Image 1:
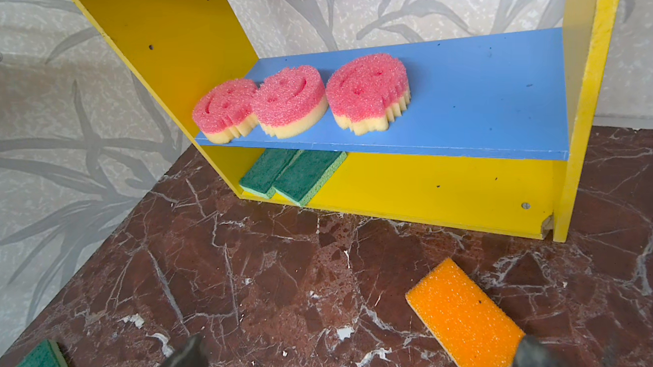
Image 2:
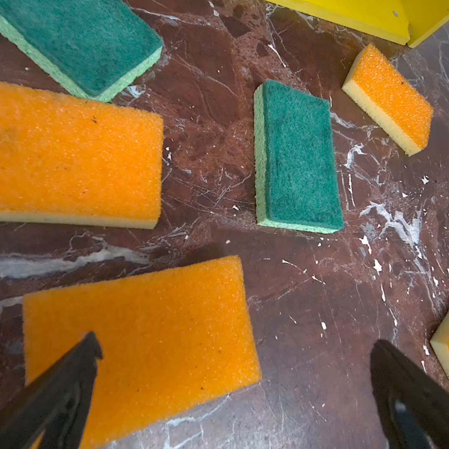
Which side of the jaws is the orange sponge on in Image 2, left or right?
left

